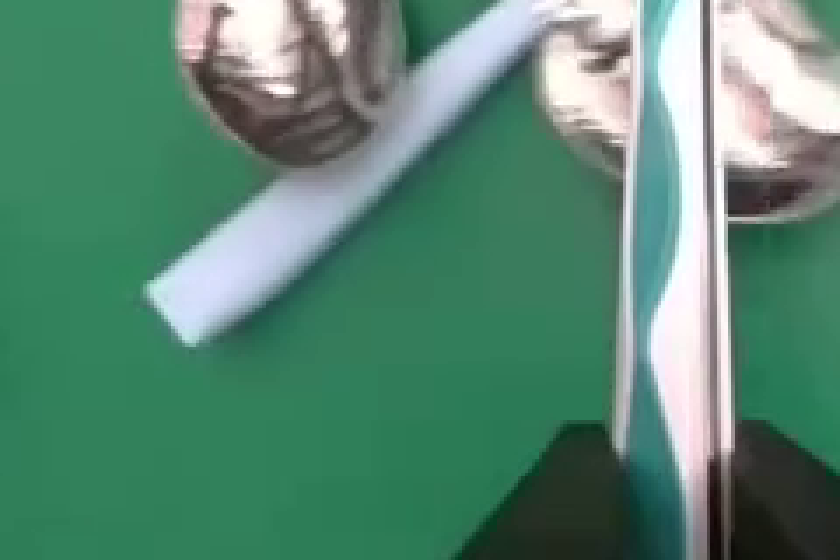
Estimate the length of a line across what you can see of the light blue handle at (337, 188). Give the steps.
Actual span ≈ 8.5 cm
Edge pixels: (169, 323), (543, 23)
Span in pixels = √((543 − 169)² + (323 − 23)²) = 479 px
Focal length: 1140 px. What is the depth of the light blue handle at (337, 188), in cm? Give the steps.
Depth = focal length × actual span / span in pixels = 1140 × 8.5 / 479 = 20.2 cm
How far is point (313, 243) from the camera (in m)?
0.205
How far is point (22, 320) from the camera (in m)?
0.222
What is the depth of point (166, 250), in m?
0.218
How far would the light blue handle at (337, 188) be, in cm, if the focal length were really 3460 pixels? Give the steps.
Depth = focal length × actual span / span in pixels = 3460 × 8.5 / 479 = 61.4 cm
